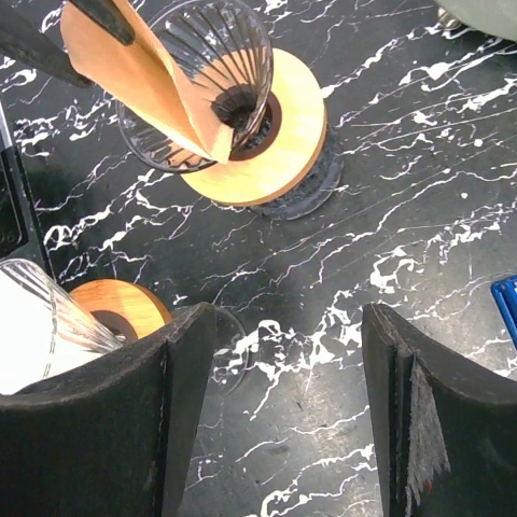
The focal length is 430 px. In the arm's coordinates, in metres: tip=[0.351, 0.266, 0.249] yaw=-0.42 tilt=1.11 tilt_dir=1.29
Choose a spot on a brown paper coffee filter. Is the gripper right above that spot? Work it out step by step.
Brown paper coffee filter: pixel (139, 72)
Spot straight below the gripper: (364, 334)
Error right in the image: about -0.084 m
Error up in the image: about 0.121 m
Image right, in the arm's axes = (cos(yaw), sin(yaw)) = (cos(-0.42), sin(-0.42)) = (0.913, -0.408)
Image up, in the arm's axes = (-sin(yaw), cos(yaw)) = (0.408, 0.913)
Move = error right * image right + error up * image up = -0.084 * (0.913, -0.408) + 0.121 * (0.408, 0.913) = (-0.027, 0.145) m
Goal = tip + move = (0.351, 0.266) + (-0.027, 0.145) = (0.324, 0.411) m
Length of the move = sqrt((-0.027)^2 + 0.145^2) = 0.147 m
Lined up (within 0.02 m)? 0.147 >= 0.02, so no
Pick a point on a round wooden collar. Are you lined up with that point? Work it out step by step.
Round wooden collar: pixel (256, 180)
Spot straight below the gripper: (364, 334)
Error right in the image: about -0.059 m
Error up in the image: about 0.103 m
Image right, in the arm's axes = (cos(yaw), sin(yaw)) = (cos(-0.42), sin(-0.42)) = (0.913, -0.408)
Image up, in the arm's axes = (-sin(yaw), cos(yaw)) = (0.408, 0.913)
Move = error right * image right + error up * image up = -0.059 * (0.913, -0.408) + 0.103 * (0.408, 0.913) = (-0.012, 0.118) m
Goal = tip + move = (0.351, 0.266) + (-0.012, 0.118) = (0.339, 0.384) m
Length of the move = sqrt((-0.012)^2 + 0.118^2) = 0.119 m
Lined up (within 0.02 m)? 0.119 >= 0.02, so no
